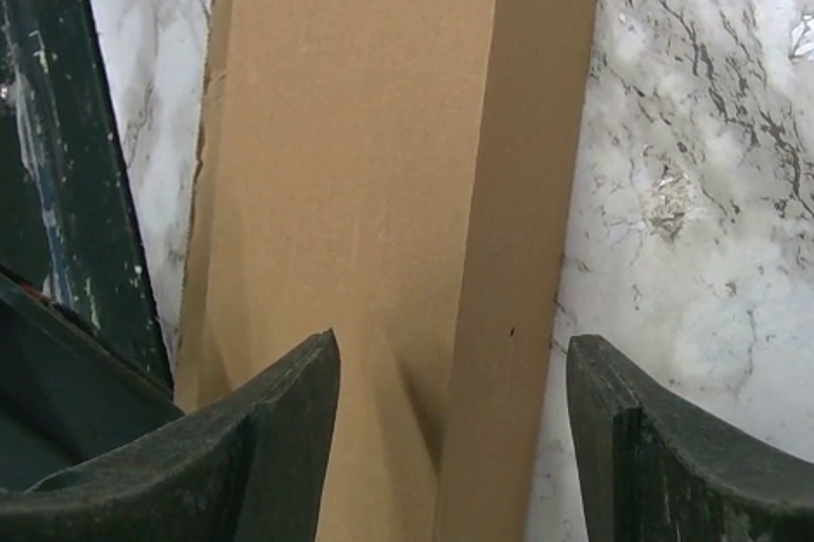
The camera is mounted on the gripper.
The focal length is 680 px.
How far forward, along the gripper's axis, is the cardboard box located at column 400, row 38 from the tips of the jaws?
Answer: Roughly 7 centimeters ahead of the tips.
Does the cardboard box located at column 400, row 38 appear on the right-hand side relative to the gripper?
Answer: no
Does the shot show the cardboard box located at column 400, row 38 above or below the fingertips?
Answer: In the shot, the cardboard box located at column 400, row 38 is above the fingertips.
